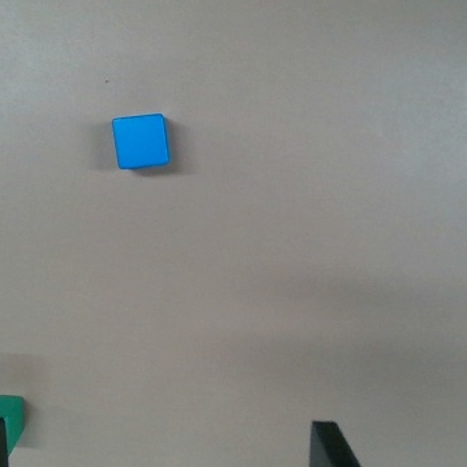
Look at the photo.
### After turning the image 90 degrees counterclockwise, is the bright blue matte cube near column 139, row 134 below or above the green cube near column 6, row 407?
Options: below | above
above

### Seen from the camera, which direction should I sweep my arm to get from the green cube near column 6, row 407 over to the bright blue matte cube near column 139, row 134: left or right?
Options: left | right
right

